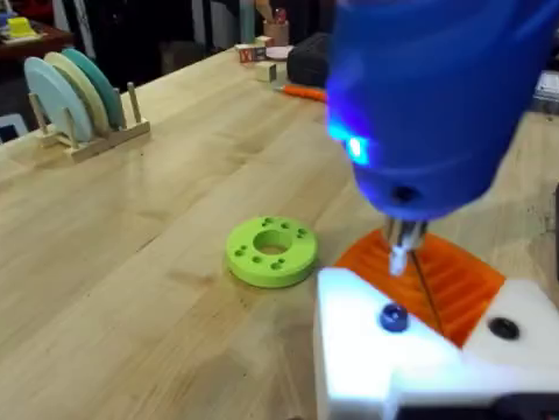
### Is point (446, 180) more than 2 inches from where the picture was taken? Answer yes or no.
yes

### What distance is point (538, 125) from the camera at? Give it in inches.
Somewhere near 27.6 inches.

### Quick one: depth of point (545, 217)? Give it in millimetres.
Depth: 489 millimetres.

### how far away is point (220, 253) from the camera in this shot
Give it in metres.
I'd estimate 0.429 metres.

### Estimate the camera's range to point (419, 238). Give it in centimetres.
The depth is 14.2 centimetres.

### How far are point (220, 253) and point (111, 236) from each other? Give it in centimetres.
I get 11.9 centimetres.

